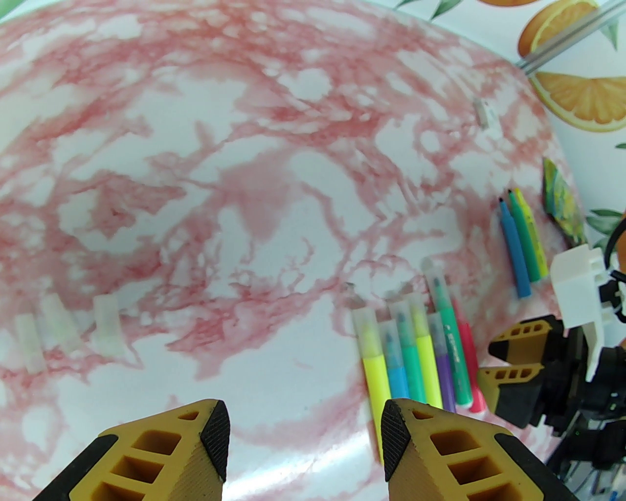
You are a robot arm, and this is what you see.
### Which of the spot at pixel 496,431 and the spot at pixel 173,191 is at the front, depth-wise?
the spot at pixel 496,431

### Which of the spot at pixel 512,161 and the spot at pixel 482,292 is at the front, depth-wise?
the spot at pixel 482,292

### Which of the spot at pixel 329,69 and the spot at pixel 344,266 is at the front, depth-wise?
the spot at pixel 344,266

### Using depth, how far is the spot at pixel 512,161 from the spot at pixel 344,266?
about 32.4 cm

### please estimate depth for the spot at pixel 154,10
about 22.3 cm

